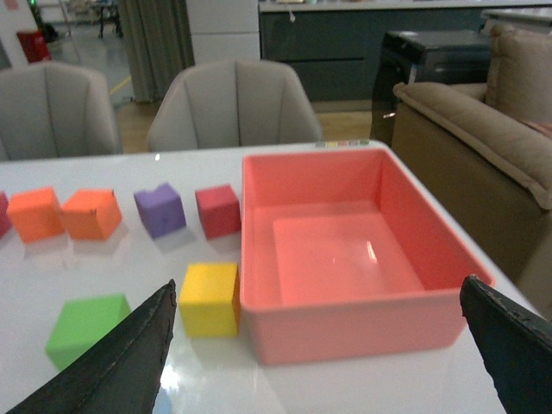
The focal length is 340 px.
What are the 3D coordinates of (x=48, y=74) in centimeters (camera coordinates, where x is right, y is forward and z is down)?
(-66.4, 99.1, -39.8)

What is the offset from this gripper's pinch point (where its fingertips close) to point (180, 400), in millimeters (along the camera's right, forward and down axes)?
(-105, 245, 169)

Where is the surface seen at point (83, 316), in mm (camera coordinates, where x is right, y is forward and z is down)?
(-201, 354, 109)

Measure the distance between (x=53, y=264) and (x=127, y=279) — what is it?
12.6 cm

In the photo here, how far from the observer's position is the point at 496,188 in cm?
109.7

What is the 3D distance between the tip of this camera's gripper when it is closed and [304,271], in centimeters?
39.8

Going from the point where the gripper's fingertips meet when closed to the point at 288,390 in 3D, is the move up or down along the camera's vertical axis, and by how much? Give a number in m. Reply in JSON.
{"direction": "down", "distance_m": 0.163}

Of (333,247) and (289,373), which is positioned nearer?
(289,373)

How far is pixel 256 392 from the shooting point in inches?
13.84

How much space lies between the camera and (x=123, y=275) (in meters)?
0.49

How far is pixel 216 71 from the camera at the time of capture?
1006mm

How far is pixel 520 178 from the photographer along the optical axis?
0.99 m

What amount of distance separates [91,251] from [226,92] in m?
0.65

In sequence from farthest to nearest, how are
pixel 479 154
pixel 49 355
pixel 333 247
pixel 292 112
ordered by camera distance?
pixel 479 154, pixel 292 112, pixel 333 247, pixel 49 355

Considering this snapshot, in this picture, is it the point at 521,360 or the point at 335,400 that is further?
the point at 335,400

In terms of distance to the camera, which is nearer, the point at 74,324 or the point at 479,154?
the point at 74,324

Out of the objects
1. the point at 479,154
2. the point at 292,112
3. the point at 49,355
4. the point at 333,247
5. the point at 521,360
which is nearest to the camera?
the point at 521,360

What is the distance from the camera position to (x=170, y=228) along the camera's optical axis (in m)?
0.57

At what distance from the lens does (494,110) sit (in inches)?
49.27

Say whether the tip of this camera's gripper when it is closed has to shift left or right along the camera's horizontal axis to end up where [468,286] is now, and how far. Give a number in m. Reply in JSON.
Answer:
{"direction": "right", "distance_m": 0.046}

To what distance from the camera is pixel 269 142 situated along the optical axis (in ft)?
3.41

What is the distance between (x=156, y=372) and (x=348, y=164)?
54.0 cm

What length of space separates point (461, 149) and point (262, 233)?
1.03 metres

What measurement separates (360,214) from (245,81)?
2.019 feet

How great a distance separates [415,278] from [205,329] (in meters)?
0.29

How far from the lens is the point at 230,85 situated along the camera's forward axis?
1.02m

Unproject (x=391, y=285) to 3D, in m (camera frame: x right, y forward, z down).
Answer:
(0.155, 0.464, 0.101)
